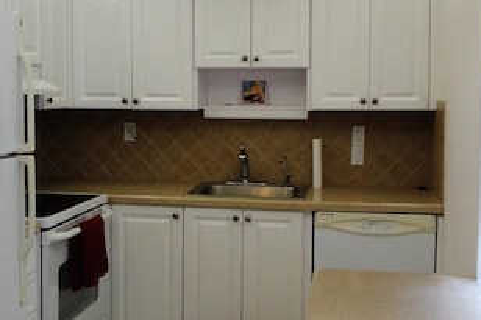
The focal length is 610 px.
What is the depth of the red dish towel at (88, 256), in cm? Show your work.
Opposite edges: (85, 220), (90, 288)
Real span ≈ 33.3 cm
Apparent span = √((90 - 85)² + (288 - 220)²) = 68 px
Distance = focal length · real span / apparent span = 610 · 33.3 / 68 = 298.7 cm
